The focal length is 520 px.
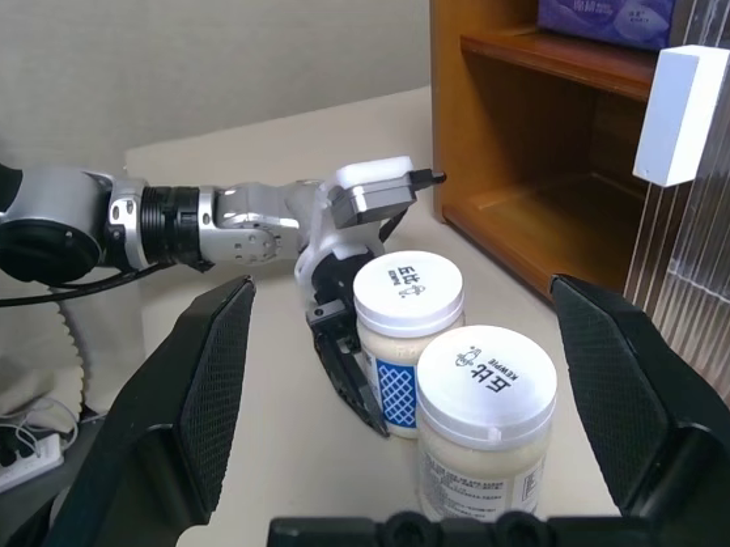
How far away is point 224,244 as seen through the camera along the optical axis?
1.163ft

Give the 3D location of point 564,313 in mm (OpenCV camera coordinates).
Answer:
(41, 8, 105)

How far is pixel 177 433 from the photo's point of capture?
0.224 feet

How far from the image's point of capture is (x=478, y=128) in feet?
1.345

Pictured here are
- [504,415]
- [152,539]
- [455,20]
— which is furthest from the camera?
[455,20]

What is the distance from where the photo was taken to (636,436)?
7.5cm

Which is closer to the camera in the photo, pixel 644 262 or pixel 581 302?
pixel 581 302

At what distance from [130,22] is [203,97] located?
0.164 metres

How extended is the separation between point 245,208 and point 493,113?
0.688ft

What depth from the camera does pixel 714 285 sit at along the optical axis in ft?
0.788

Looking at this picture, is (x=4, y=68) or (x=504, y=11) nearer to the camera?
(x=504, y=11)

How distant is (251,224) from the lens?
35.3cm

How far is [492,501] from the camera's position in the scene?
0.205 metres

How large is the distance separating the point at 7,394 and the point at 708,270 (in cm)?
117.0

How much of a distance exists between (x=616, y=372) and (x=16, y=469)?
3.901 ft

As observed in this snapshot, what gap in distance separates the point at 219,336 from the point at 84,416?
1191 mm

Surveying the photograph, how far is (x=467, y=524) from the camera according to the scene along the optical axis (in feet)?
0.205

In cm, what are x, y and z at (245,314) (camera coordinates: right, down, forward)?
(-2.4, 0.8, 10.4)

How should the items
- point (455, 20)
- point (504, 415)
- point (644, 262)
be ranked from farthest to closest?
1. point (455, 20)
2. point (644, 262)
3. point (504, 415)

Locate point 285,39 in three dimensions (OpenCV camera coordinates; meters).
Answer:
(-0.145, -0.429, 0.929)

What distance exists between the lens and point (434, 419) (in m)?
0.194

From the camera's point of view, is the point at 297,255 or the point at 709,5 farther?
the point at 297,255

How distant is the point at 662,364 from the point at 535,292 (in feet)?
1.023
